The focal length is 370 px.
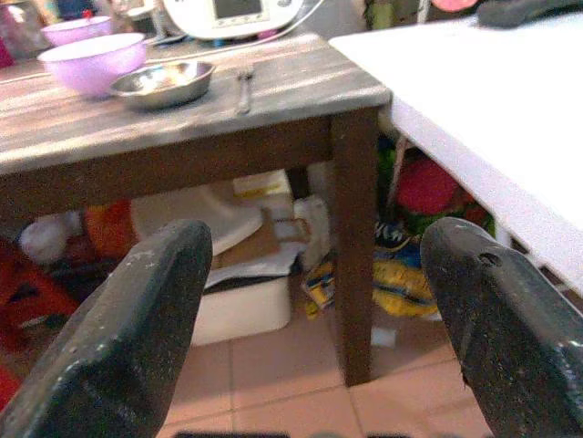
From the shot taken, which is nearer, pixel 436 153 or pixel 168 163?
pixel 436 153

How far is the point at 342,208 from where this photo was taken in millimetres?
518

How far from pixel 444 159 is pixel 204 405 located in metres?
0.790

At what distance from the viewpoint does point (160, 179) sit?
43.7cm

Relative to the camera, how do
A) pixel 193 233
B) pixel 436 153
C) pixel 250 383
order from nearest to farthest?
pixel 193 233, pixel 436 153, pixel 250 383

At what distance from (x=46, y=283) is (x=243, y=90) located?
0.682 meters

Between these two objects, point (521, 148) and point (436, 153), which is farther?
point (436, 153)

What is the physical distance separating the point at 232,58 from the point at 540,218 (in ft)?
1.725

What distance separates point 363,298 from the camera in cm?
66.0

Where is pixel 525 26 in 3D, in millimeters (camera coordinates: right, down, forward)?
(354, -295, 561)

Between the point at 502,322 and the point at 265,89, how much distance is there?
1.409ft

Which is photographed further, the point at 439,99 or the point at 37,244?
the point at 37,244

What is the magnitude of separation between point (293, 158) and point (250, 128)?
73 millimetres

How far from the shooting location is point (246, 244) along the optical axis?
2.883 ft

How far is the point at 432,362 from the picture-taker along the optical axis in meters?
0.868

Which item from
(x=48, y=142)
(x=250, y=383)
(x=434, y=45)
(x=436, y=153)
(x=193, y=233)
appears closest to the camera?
(x=193, y=233)

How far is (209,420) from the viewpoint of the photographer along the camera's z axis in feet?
2.702

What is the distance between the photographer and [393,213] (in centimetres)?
94.5

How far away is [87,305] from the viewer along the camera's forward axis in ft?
0.205

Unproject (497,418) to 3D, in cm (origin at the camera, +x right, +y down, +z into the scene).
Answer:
(3.9, 3.8, 6.9)

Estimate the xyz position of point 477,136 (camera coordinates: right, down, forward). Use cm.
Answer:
(14.7, -6.6, 29.4)

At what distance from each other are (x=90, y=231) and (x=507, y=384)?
1.062 metres

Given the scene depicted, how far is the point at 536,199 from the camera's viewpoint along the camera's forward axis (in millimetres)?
224
